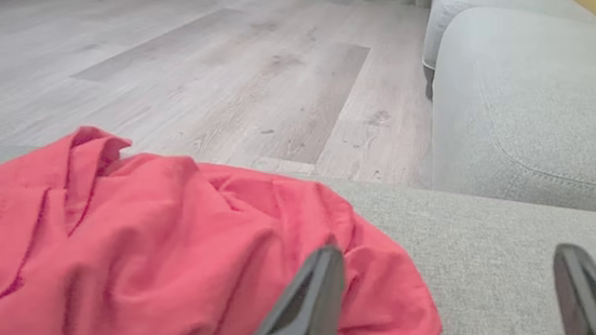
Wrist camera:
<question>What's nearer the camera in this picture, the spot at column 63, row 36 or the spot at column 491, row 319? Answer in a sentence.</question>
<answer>Of the spot at column 63, row 36 and the spot at column 491, row 319, the one in front from the camera's view is the spot at column 491, row 319.</answer>
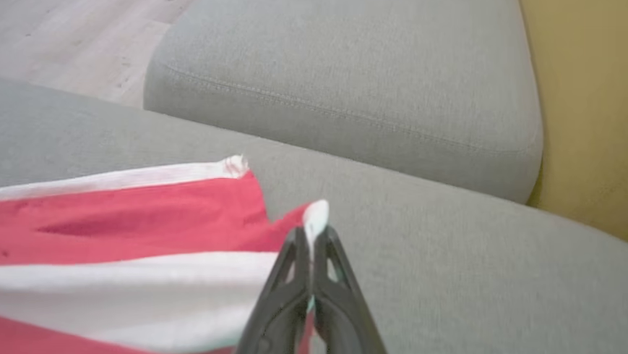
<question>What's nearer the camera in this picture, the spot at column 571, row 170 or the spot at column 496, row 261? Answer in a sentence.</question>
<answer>Of the spot at column 571, row 170 and the spot at column 496, row 261, the one in front from the camera's view is the spot at column 496, row 261.</answer>
